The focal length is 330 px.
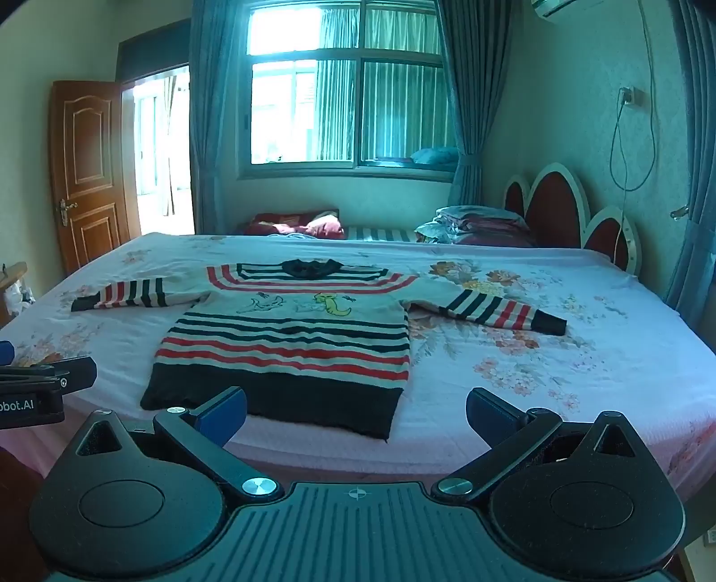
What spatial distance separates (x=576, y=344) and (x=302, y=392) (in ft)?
1.72

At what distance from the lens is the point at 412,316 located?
2.163ft

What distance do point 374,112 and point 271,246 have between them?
175.9 cm

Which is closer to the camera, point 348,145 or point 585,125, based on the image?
point 585,125

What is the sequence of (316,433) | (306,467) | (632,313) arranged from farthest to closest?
(632,313), (316,433), (306,467)

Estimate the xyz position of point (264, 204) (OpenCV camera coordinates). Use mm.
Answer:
(-706, -788, 2357)

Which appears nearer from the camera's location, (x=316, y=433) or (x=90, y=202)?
(x=316, y=433)

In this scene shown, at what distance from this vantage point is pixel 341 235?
1.98 meters

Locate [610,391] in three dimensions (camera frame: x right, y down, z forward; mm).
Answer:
(423, 136, 431)

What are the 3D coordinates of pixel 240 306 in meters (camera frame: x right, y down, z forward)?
(-0.245, -0.007, 0.663)

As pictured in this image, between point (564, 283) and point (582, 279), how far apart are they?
0.10 m

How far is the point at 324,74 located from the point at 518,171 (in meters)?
1.62

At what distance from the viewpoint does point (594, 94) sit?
1105mm

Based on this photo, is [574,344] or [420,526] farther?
[574,344]

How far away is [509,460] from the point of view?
0.207 ft

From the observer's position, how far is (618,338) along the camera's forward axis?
22.38 inches

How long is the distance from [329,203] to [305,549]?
8.130 feet

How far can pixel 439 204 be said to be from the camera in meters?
2.36

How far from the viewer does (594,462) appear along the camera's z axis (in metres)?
0.06

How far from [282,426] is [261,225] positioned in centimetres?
179.2

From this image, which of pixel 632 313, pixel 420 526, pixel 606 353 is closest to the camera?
pixel 420 526

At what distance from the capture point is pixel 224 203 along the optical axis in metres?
2.32

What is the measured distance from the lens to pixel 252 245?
3.389ft
